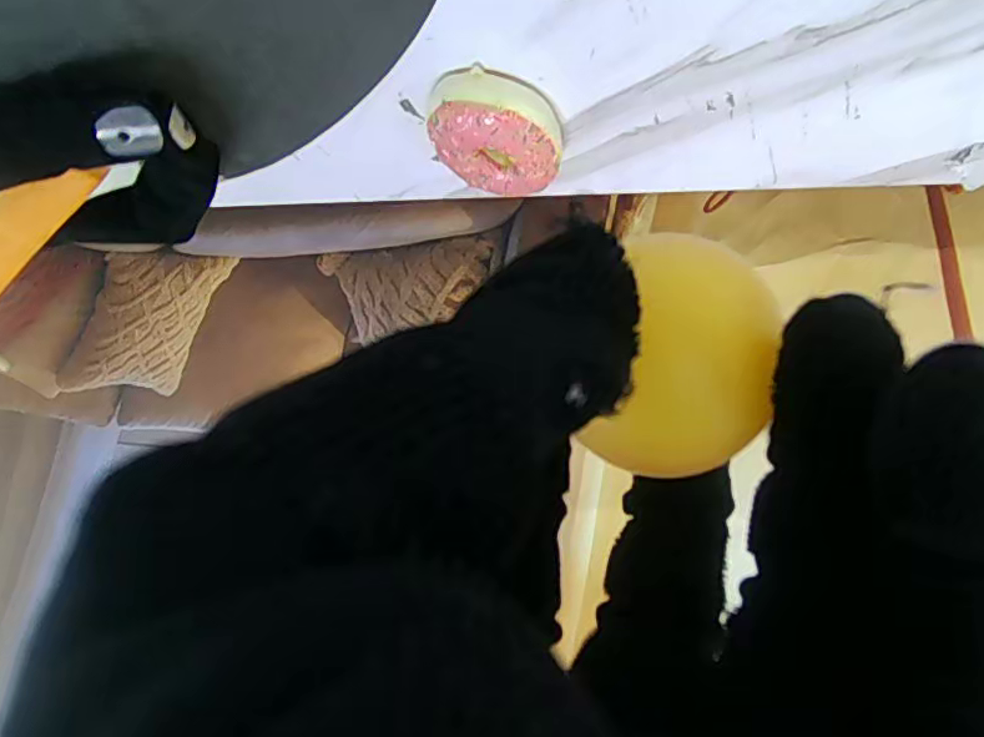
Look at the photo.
Input: how wide the donut at (495, 132) is? [centimeters]
Output: 8.1 cm
